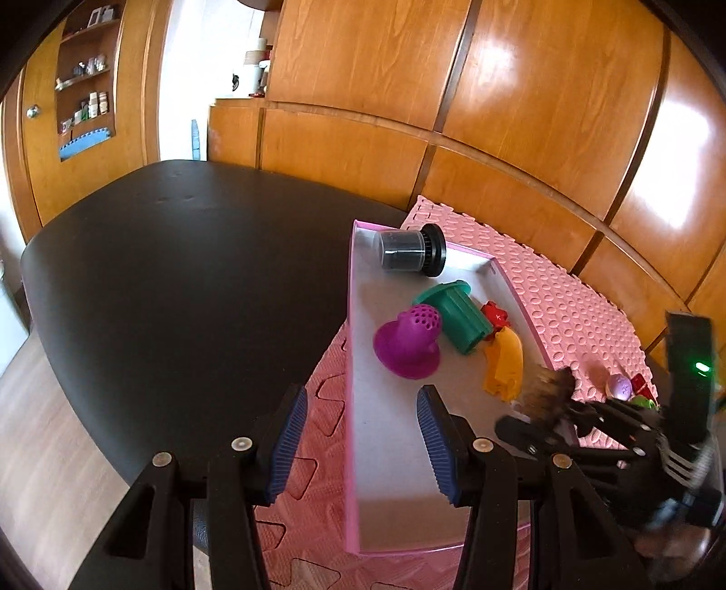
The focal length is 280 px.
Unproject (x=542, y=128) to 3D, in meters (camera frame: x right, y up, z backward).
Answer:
(0.315, 0.327, -0.324)

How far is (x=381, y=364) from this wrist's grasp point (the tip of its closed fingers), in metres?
0.078

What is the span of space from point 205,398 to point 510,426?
21.9 centimetres

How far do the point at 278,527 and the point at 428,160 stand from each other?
1.814 ft

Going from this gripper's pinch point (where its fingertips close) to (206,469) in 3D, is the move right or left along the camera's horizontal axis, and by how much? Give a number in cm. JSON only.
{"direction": "left", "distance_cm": 4.7}

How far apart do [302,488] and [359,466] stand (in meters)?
0.036

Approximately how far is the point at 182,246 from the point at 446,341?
34.1 centimetres

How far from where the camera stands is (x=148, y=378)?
0.591 feet

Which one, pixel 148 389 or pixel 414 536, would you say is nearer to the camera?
pixel 414 536

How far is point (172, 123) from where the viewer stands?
1.052 m

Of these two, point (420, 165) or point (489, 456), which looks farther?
point (420, 165)

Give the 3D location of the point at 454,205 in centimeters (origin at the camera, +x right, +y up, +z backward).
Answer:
(18.0, 21.4, -48.9)

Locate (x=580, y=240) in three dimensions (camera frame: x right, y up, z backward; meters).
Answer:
(0.442, 0.152, -0.419)

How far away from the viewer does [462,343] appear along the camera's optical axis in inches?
8.89

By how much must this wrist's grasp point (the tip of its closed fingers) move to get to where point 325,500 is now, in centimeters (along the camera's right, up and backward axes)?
(-2.0, -7.1, -0.4)

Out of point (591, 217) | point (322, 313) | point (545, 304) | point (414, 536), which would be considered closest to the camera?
point (414, 536)

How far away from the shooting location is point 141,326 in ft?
0.697

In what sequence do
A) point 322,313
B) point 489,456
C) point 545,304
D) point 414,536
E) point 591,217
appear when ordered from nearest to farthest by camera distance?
point 489,456 → point 414,536 → point 322,313 → point 545,304 → point 591,217

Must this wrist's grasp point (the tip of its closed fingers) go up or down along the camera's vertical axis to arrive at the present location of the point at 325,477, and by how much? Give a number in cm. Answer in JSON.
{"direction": "down", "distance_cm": 6.1}

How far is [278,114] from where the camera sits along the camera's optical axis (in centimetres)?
47.1

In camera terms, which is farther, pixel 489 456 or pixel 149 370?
pixel 149 370

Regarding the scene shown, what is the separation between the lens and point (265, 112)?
476 millimetres

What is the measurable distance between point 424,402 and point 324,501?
9.0 cm

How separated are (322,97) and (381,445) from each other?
585 mm

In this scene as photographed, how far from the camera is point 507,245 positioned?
0.444 m

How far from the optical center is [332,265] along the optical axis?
1.074 ft

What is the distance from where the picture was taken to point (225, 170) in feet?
1.720
